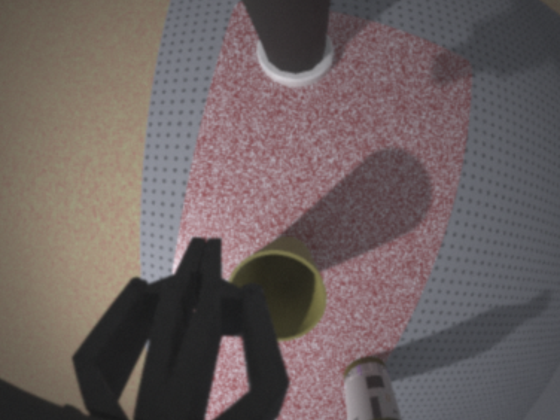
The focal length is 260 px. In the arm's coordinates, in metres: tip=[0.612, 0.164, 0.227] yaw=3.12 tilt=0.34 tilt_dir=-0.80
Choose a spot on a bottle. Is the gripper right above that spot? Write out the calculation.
Bottle: pixel (368, 393)
Where the gripper would land: (263, 213)
Error right in the picture ≈ 0.152 m
Error up in the picture ≈ -0.193 m
Picture right, in the arm's axes = (cos(yaw), sin(yaw)) = (cos(3.12), sin(3.12)) = (-1.000, 0.022)
Picture up, in the arm's axes = (-sin(yaw), cos(yaw)) = (-0.022, -1.000)
Move = error right × picture right + error up × picture up = 0.152 × (-1.000, 0.022) + (-0.193) × (-0.022, -1.000) = (-0.148, 0.196) m
New position = tip + move = (0.612, 0.164) + (-0.148, 0.196) = (0.464, 0.360) m
Distance to move = √((-0.148)² + 0.196²) = 0.246 m
Lined up (within 0.02 m)? 0.246 ≥ 0.02, so no
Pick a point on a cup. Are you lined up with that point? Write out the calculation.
Cup: pixel (286, 285)
Where the gripper would land: (263, 213)
Error right in the picture ≈ 0.035 m
Error up in the picture ≈ -0.083 m
Picture right, in the arm's axes = (cos(yaw), sin(yaw)) = (cos(3.12), sin(3.12)) = (-1.000, 0.022)
Picture up, in the arm's axes = (-sin(yaw), cos(yaw)) = (-0.022, -1.000)
Move = error right × picture right + error up × picture up = 0.035 × (-1.000, 0.022) + (-0.083) × (-0.022, -1.000) = (-0.033, 0.084) m
New position = tip + move = (0.612, 0.164) + (-0.033, 0.084) = (0.579, 0.248) m
Distance to move = √((-0.033)² + 0.084²) = 0.090 m
Lined up (within 0.02 m)? 0.090 ≥ 0.02, so no
